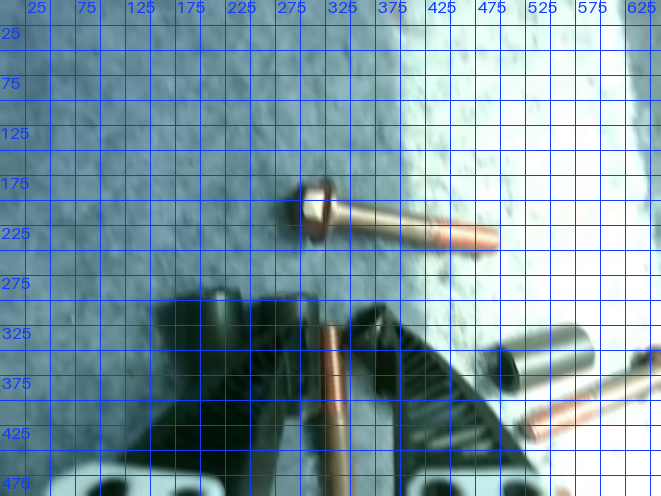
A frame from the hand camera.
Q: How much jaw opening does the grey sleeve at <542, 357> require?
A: 1.7 centimeters
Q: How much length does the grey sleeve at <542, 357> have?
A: 3.6 centimeters
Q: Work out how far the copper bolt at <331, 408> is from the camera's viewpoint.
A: 14.2 centimeters
